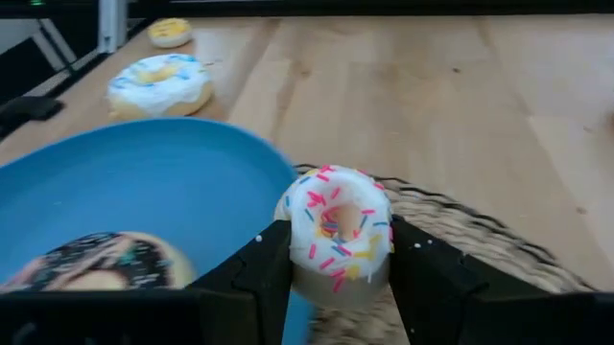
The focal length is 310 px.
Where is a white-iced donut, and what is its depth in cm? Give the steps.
Position in the image: (333, 202)
Endpoints: (331, 166), (335, 305)
Apparent size = √((335 − 331)² + (305 − 166)²) = 139 px
Actual size ≈ 4.6 cm
Depth = focal length × actual size / apparent size = 310 × 4.6 / 139 = 10.3 cm
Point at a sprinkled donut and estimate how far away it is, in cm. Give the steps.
Position in the image: (109, 260)
Endpoints: (30, 263), (186, 259)
Apparent size = √((186 − 30)² + (263 − 259)²) = 156 px
Actual size ≈ 6.0 cm
Depth = focal length × actual size / apparent size = 310 × 6.0 / 156 = 11.9 cm
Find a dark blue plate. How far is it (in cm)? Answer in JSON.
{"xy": [177, 178], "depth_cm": 18.5}
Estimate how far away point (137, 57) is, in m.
0.356
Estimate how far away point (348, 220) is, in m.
0.099
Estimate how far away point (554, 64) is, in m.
0.289
